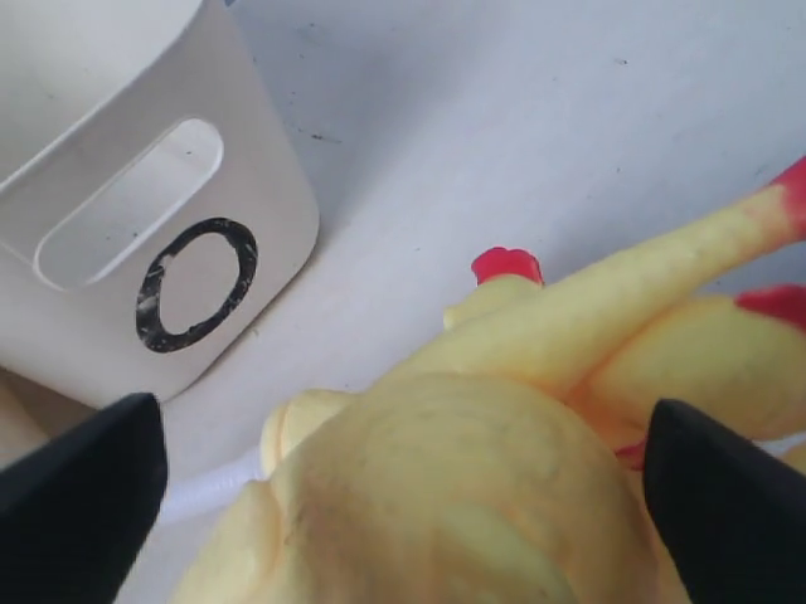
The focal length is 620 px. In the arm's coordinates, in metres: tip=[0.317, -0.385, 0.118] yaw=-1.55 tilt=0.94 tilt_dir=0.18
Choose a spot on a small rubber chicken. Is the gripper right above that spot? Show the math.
Small rubber chicken: pixel (466, 481)
Where the gripper would land: (409, 438)
Gap right in the picture ≈ 0.012 m
Gap up in the picture ≈ -0.012 m
Picture right, in the arm's axes = (cos(yaw), sin(yaw)) = (cos(-1.55), sin(-1.55)) = (0.021, -1.000)
Picture up, in the arm's axes = (-sin(yaw), cos(yaw)) = (1.000, 0.021)
Move = gap right × picture right + gap up × picture up = 0.012 × (0.021, -1.000) + (-0.012) × (1.000, 0.021) = (-0.012, -0.012) m
New position = tip + move = (0.317, -0.385) + (-0.012, -0.012) = (0.305, -0.397) m
Length of the move = √((-0.012)² + (-0.012)²) = 0.017 m
Lined up (within 0.02 m)? 0.017 < 0.02, so yes
